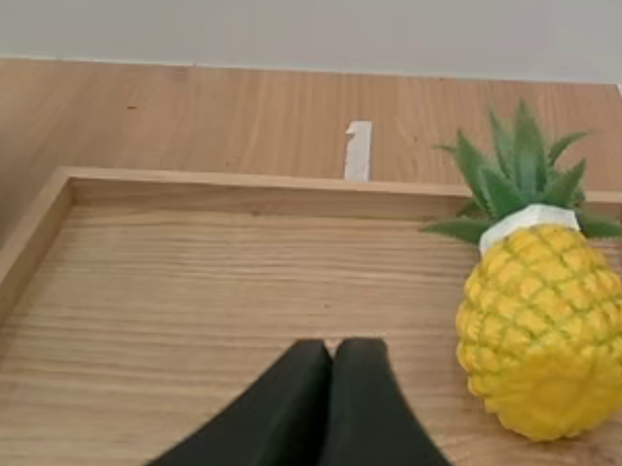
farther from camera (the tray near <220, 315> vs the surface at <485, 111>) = The surface at <485, 111>.
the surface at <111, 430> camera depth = 27.5 centimetres.
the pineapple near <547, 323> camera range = 23.4 centimetres.
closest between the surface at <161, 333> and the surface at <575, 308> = The surface at <575, 308>.
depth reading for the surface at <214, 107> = 45.9 centimetres.
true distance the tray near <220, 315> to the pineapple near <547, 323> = 13.2 centimetres.
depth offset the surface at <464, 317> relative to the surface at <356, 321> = -4.2 centimetres.
